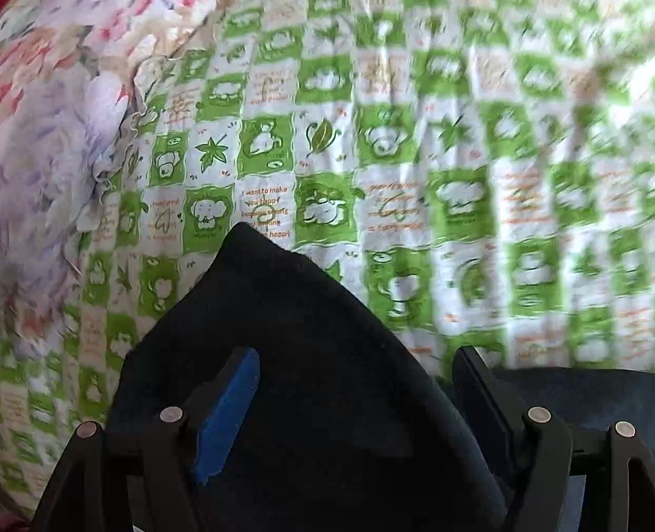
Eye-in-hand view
depth at the surface at (618, 352): 13 cm
depth at the surface at (276, 452): 14 cm
depth at the surface at (409, 386): 14 cm
depth at the surface at (126, 311): 21 cm
depth at the surface at (403, 141): 19 cm
depth at the surface at (447, 50): 18 cm
distance camera to the surface at (277, 332): 17 cm
